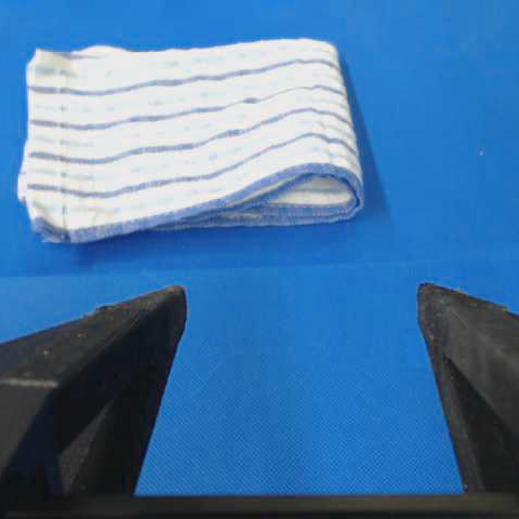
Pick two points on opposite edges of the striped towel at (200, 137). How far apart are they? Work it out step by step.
True size ≈ 17.4 cm
Endpoints: (25, 148), (352, 128)
Size in the image = sqrt((352 - 25)^2 + (148 - 128)^2) = 328 px
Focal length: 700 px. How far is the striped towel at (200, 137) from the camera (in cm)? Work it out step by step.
Depth = focal length * true size / size in the image = 700 * 17.4 / 328 = 37.1 cm
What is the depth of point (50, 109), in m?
0.39
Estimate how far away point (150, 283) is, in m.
0.33
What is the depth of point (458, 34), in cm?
45.8
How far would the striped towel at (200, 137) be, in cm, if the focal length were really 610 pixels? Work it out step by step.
Depth = focal length * true size / size in the image = 610 * 17.4 / 328 = 32.4 cm
